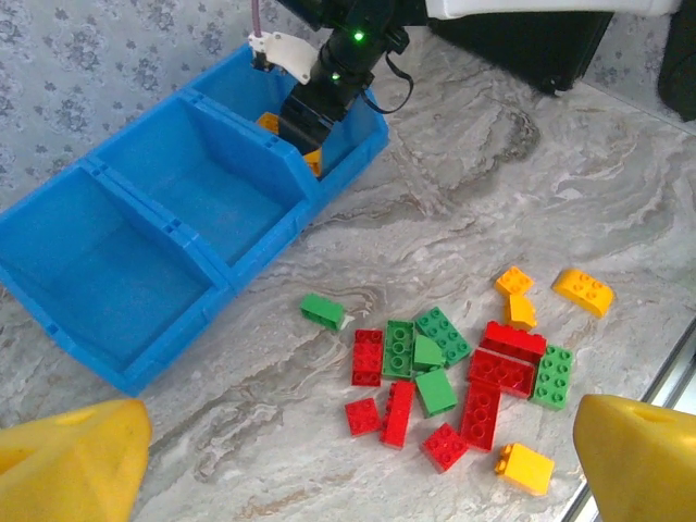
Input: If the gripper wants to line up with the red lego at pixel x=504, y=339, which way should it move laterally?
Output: right
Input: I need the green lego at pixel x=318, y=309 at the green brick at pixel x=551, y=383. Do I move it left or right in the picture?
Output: right
